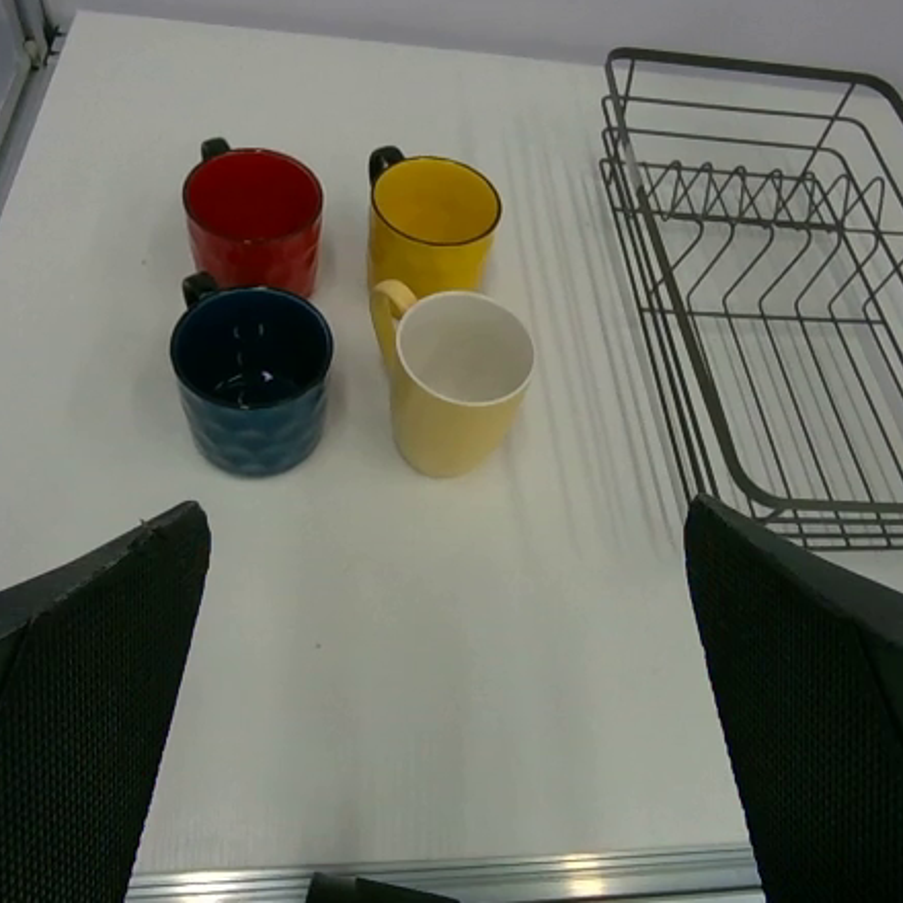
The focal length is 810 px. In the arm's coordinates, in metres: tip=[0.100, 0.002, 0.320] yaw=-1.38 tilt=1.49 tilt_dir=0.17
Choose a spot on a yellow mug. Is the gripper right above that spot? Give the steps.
Yellow mug: at (458, 354)
Going straight down, the gripper lands at: (353, 807)
Offset right in the image ≈ 0.048 m
Offset up in the image ≈ 0.252 m
Image right, in the arm's axes = (cos(yaw), sin(yaw)) = (cos(-1.38), sin(-1.38)) = (0.190, -0.982)
Image up, in the arm's axes = (-sin(yaw), cos(yaw)) = (0.982, 0.190)
Move = offset right × image right + offset up × image up = 0.048 × (0.190, -0.982) + 0.252 × (0.982, 0.190) = (0.257, 0.001) m
New position = tip + move = (0.100, 0.002) + (0.257, 0.001) = (0.357, 0.003) m
Distance to move = √(0.257² + 0.001²) = 0.257 m
Lined up (within 0.02 m)? 0.257 ≥ 0.02, so no
